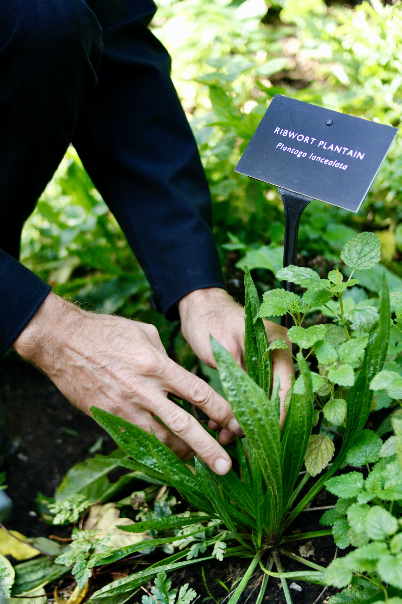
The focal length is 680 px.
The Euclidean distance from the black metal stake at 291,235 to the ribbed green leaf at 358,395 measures 155 mm.
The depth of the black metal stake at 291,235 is 605 mm.
